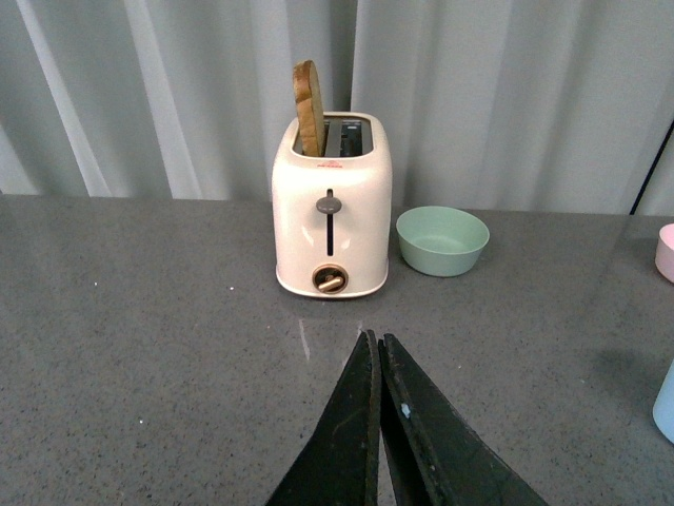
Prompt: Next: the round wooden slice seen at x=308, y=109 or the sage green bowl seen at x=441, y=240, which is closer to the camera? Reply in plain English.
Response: The round wooden slice, it seems.

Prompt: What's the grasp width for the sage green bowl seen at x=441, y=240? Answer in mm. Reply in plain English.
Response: Something like 114 mm.

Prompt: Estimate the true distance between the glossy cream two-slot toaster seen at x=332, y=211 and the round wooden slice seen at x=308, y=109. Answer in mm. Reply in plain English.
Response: I get 131 mm.

